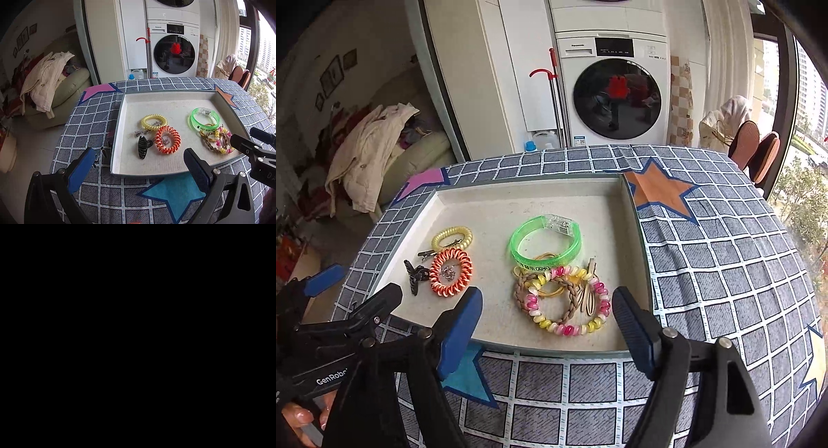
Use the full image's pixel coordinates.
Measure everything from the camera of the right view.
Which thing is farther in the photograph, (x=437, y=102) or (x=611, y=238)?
(x=437, y=102)

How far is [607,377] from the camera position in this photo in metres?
0.136

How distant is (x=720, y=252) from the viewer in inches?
7.33

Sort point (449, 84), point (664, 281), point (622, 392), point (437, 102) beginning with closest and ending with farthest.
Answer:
point (622, 392)
point (664, 281)
point (449, 84)
point (437, 102)

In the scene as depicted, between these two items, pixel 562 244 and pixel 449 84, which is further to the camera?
pixel 449 84

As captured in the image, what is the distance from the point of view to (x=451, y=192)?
12.19 inches

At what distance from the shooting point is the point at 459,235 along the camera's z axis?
0.266 m

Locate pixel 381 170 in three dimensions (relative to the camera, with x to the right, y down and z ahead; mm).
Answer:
(-797, -316, 766)

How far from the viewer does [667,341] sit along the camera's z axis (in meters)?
0.063

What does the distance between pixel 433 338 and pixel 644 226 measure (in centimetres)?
23.8

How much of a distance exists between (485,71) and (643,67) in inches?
31.24

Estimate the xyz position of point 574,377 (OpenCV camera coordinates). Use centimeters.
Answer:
(2.2, 11.3, 14.1)

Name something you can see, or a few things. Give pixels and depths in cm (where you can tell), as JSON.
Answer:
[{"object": "grey checked tablecloth", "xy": [725, 275], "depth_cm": 16.8}, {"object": "yellow coil band", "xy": [451, 237]}, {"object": "green bangle", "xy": [546, 243]}, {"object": "braided band", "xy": [522, 287]}, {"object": "shallow grey tray", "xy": [638, 242], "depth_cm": 18.7}, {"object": "pink-yellow bead bracelet", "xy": [568, 303]}]

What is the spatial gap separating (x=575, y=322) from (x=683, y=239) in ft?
0.509

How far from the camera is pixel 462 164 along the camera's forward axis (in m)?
0.420

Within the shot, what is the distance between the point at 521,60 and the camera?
2.847 ft

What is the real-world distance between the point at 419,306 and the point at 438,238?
0.305ft

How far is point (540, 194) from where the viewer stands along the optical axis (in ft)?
0.955
